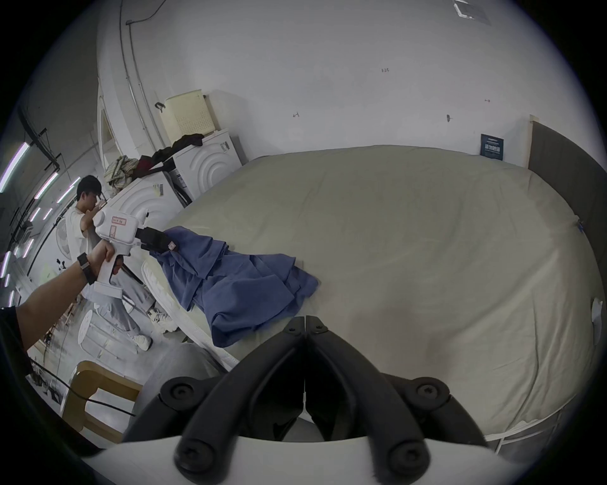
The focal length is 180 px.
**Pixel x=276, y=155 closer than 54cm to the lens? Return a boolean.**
false

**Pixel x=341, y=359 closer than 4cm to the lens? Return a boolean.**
false

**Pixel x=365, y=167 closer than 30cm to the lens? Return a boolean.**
false

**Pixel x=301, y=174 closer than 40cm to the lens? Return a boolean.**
false

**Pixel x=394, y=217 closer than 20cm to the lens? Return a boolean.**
false

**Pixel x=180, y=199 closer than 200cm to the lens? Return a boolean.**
true

